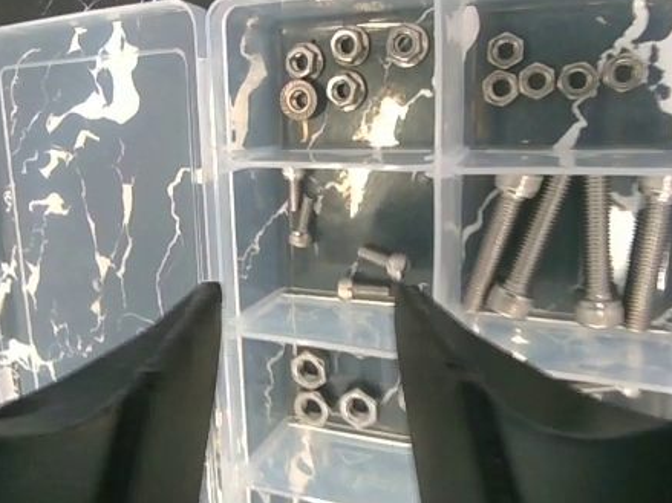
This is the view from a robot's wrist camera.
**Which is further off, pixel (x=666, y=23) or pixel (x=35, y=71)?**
Pixel (x=35, y=71)

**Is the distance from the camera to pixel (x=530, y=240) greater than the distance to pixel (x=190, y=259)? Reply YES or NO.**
NO

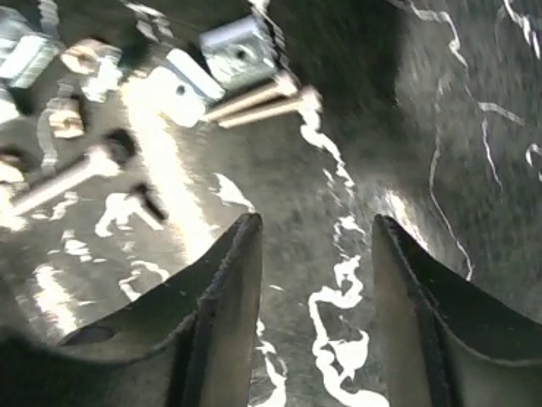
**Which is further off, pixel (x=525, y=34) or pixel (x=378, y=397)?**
Pixel (x=378, y=397)

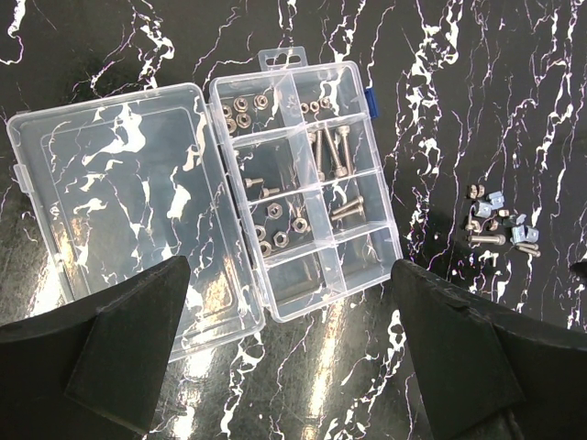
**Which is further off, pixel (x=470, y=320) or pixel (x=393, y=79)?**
Pixel (x=393, y=79)

